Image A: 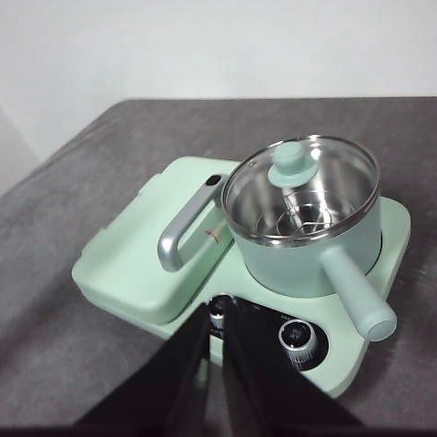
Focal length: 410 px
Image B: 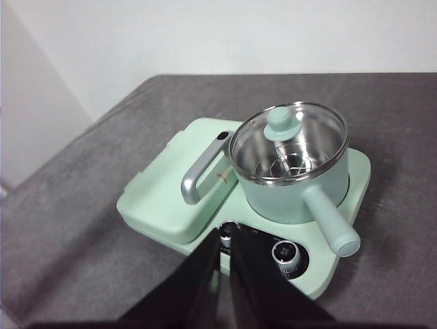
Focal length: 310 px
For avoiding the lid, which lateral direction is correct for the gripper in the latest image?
left
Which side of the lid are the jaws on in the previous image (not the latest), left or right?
left
